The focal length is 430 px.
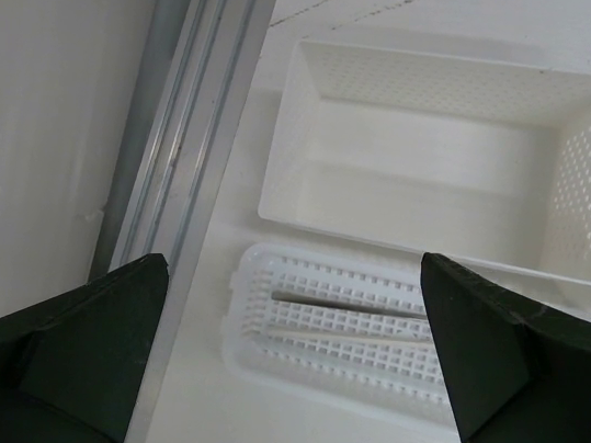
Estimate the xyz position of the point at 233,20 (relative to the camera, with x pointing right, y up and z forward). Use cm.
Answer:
(-6.1, 19.5, 41.4)

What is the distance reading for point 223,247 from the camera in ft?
1.246

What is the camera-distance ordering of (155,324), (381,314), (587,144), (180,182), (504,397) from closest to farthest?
(504,397) < (155,324) < (587,144) < (381,314) < (180,182)

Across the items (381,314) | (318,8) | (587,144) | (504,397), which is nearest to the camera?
(504,397)

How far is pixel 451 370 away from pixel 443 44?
31.4 centimetres

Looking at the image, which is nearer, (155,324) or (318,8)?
(155,324)

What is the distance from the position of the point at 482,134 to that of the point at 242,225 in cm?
21.3

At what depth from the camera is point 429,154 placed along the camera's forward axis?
0.345 metres

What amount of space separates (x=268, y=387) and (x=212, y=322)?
0.238ft

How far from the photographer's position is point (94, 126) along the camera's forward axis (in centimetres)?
41.7

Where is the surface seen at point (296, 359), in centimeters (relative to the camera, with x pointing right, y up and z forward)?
(0.1, -11.3, 35.4)

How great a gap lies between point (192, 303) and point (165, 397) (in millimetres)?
86

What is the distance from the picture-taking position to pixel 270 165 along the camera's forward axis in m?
0.276

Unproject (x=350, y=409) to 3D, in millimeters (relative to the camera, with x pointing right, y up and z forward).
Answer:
(44, -151, 345)

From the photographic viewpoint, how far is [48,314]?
9.3 cm

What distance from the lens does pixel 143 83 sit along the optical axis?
46.6cm

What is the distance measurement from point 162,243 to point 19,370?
1.124 ft

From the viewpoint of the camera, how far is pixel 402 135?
1.151 ft

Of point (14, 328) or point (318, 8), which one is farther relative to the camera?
point (318, 8)

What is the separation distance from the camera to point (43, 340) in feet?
0.270

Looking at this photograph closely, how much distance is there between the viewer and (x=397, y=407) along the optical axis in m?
0.336

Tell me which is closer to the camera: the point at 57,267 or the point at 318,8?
the point at 318,8

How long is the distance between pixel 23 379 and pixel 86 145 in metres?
0.381
